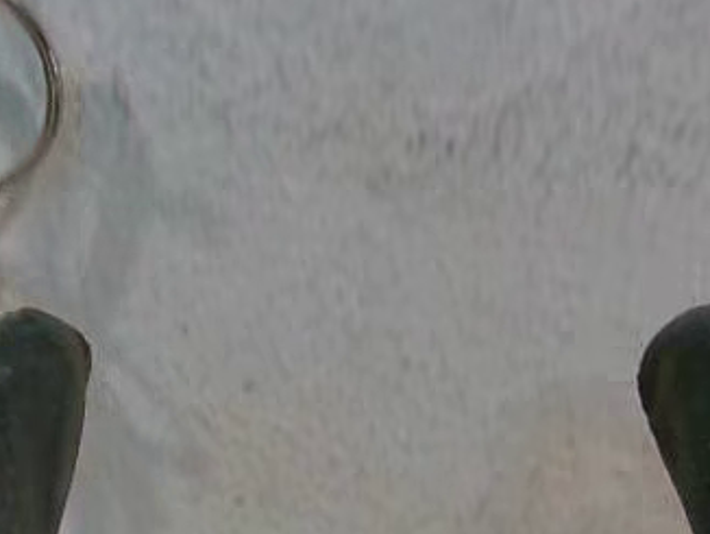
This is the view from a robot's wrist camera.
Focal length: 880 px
Operator: What is the distance between the camera and the surface at <480, 66> in m? Return JSON.
Robot: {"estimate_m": 0.123}
Operator: Find the distance between the surface at <292, 526> and the camera. Measure in m. Return JSON.
Robot: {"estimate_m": 0.165}
Operator: Along the viewing direction, how far away is the surface at <549, 447> in m? Return JSON.
Robot: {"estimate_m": 0.149}
Operator: When you look at this photo, can you tell me which of the two, the surface at <164, 528> or the surface at <473, 267>, is positioned farther away from the camera that took it? Return JSON.
Robot: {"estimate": "surface at <164, 528>"}
Operator: Range to the surface at <155, 186> in m? Return JSON.
Robot: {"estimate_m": 0.136}
Operator: Give the depth of the surface at <271, 16> relative to the camera. Measure in m. Return JSON.
Robot: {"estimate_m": 0.122}
Operator: Distance of the surface at <549, 447> relative to the surface at <480, 66> in m? Return JSON.
Robot: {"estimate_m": 0.065}
